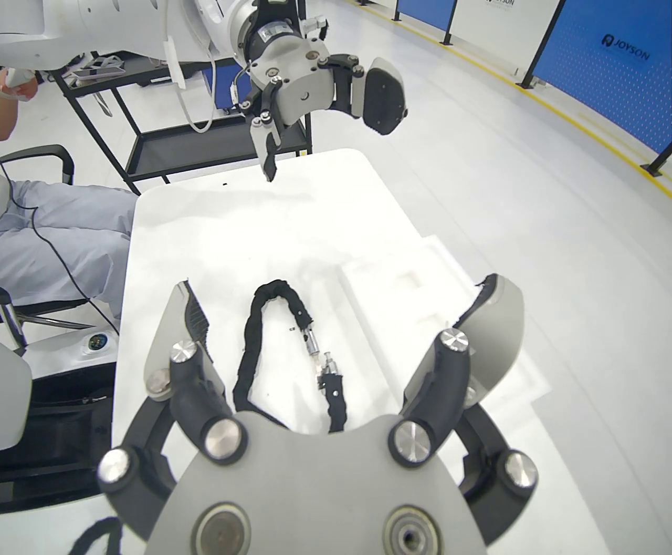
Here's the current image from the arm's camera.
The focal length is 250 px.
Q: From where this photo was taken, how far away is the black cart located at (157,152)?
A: about 109.8 cm
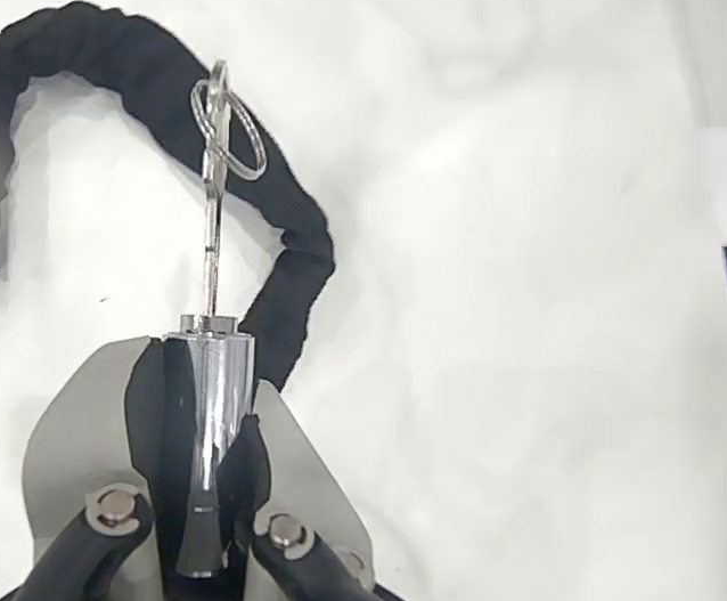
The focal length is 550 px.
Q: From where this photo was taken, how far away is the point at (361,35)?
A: about 26.9 cm
